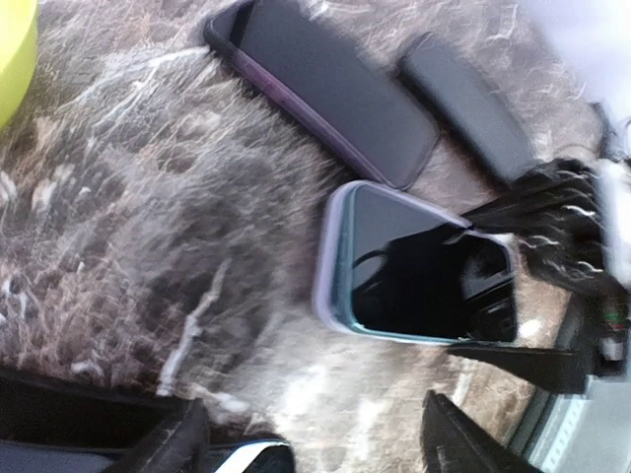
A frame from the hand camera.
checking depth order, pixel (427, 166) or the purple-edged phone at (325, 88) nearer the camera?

purple-edged phone at (325, 88)

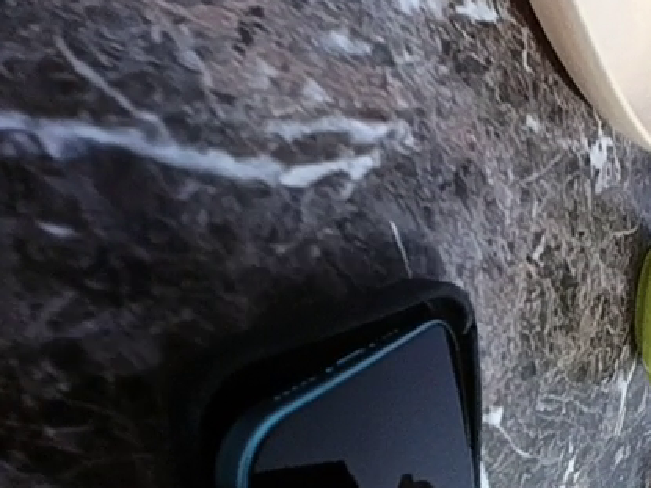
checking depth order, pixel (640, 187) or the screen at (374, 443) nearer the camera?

screen at (374, 443)

